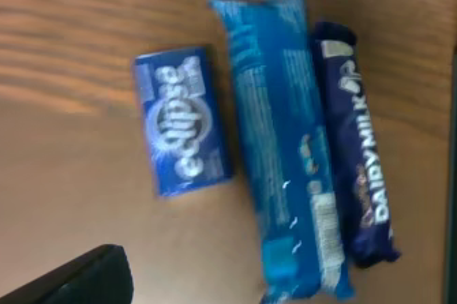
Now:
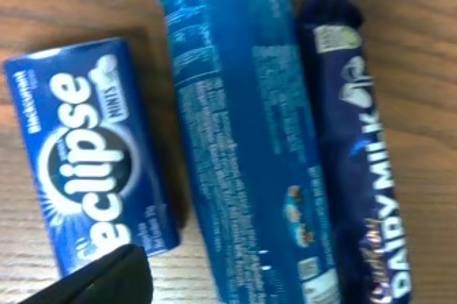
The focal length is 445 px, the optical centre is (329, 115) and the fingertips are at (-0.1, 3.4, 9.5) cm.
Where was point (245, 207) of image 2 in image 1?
[275, 147]
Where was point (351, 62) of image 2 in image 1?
[346, 63]
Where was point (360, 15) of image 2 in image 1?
[354, 36]
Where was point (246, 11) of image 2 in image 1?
[277, 29]
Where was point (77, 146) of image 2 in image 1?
[172, 110]
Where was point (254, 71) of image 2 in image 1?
[282, 64]
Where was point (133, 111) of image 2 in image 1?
[207, 90]
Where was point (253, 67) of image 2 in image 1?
[281, 61]
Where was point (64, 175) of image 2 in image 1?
[164, 127]
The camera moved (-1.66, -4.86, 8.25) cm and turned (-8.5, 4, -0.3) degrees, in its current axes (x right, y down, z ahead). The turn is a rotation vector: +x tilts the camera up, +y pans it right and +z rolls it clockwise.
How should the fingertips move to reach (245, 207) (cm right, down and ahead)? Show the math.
Same point in image 1: (275, 147)
Lens distortion: small
Corrected for the turn = (275, 147) rotated by (8.5, -4, 0.3) degrees = (243, 80)
Disparity in y = 80 - 207 = -127 px
Pixels from centre = 80 - 115 = -35 px
Depth = (focal length * move down - pixels from centre * move ahead) / disparity = (445 * (-4.86) - (-35) * 8.25) / (-127) = (-2162.7 - (-288.75)) / (-127) = -1873.95 / (-127) = 14.8 cm
Right of the camera = (x - centre x) * depth / focal length = (245 - 329) * 14.8 / 445 = -2.8 cm
Down from the camera = (y - centre y) * depth / focal length = (207 - 115) * 14.8 / 445 = 3.1 cm
From the fingertips = (right, down, depth) - fingertips = (-2.8, 3.1, 14.8) - (-0.1, 3.4, 9.5) = (-2.7, -0.3, 5.3) cm
Would the fingertips close on that exact spot? no
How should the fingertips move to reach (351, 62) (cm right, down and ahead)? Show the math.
Same point in image 1: (346, 63)
Lens distortion: small
Corrected for the turn = (346, 63) rotated by (8.5, -4, 0.3) degrees = (315, -6)
Disparity in y = -6 - 62 = -68 px
Pixels from centre = -6 - 115 = -121 px
Depth = (focal length * move down - pixels from centre * move ahead) / disparity = (445 * (-4.86) - (-121) * 8.25) / (-68) = (-2162.7 - (-998.25)) / (-68) = -1164.45 / (-68) = 17.1 cm
Right of the camera = (x - centre x) * depth / focal length = (351 - 329) * 17.1 / 445 = 0.8 cm
Down from the camera = (y - centre y) * depth / focal length = (62 - 115) * 17.1 / 445 = -2.0 cm
From the fingertips = (right, down, depth) - fingertips = (0.8, -2.0, 17.1) - (-0.1, 3.4, 9.5) = (0.9, -5.4, 7.6) cm
Would the fingertips close on that exact spot? no
